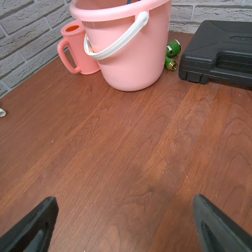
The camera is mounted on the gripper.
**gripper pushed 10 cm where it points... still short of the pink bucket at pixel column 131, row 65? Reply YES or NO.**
YES

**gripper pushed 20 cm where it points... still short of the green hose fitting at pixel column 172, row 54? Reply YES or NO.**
YES

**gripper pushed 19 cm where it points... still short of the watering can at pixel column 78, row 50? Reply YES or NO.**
YES

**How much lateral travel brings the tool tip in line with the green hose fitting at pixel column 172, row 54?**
Should be 0.131 m to the right.

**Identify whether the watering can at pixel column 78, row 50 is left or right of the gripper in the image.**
For the watering can at pixel column 78, row 50, it's left.

